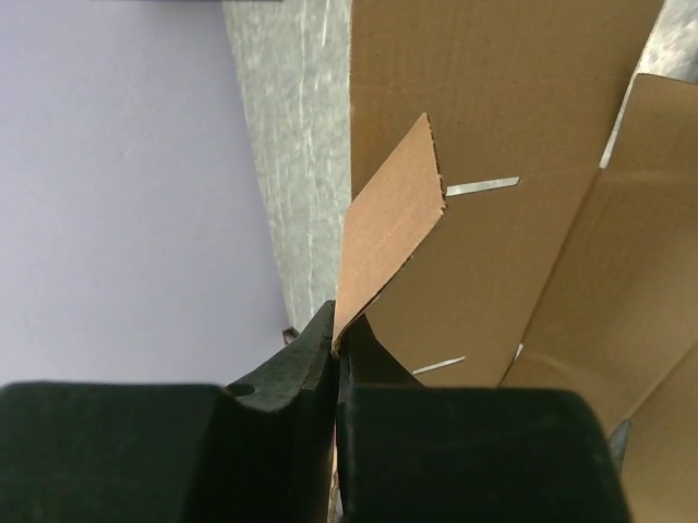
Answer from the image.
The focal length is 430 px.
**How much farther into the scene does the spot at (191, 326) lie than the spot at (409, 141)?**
By about 58.4 centimetres.

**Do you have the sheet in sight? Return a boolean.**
true

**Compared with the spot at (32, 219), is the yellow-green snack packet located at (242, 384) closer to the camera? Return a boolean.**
This photo doesn't show any yellow-green snack packet.

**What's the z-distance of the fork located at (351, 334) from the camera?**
There isn't a fork in this view.

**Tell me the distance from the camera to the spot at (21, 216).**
About 57.0 centimetres.

